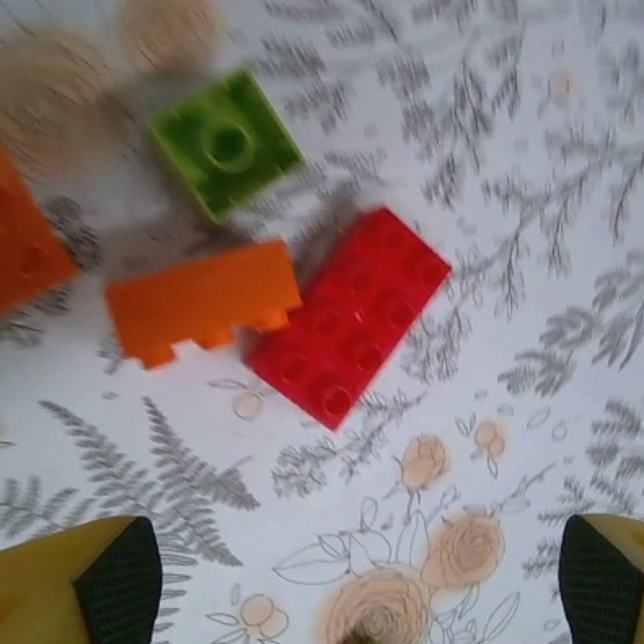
If the red lego at (382, 274) is dragged toward the small green brick at (225, 141), which side of the red lego at (382, 274) leads, right or left? -> left
After turning this image a quarter turn counterclockwise, is the red lego at (382, 274) above or below the small green brick at (225, 141)? -> above
